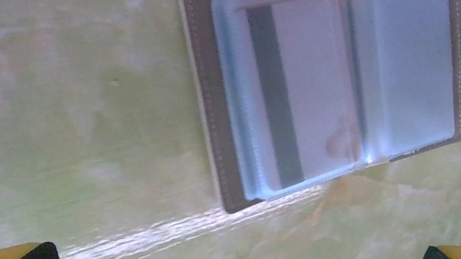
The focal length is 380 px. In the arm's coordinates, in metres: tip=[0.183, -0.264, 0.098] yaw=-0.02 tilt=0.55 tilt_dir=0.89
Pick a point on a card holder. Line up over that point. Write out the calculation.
Card holder: pixel (203, 77)
Spot straight below the gripper: (177, 171)
Gap right in the picture: about 0.010 m
Gap up in the picture: about 0.043 m
Picture right, in the arm's axes = (cos(yaw), sin(yaw)) = (cos(-0.02), sin(-0.02)) = (1.000, -0.020)
Picture up, in the arm's axes = (-sin(yaw), cos(yaw)) = (0.020, 1.000)
Move = gap right * picture right + gap up * picture up = 0.010 * (1.000, -0.020) + 0.043 * (0.020, 1.000) = (0.011, 0.043) m
Goal = tip + move = (0.183, -0.264) + (0.011, 0.043) = (0.194, -0.221) m
Distance to move = sqrt(0.011^2 + 0.043^2) = 0.044 m
Lined up to begin with (within 0.02 m)? 0.044 >= 0.02, so no
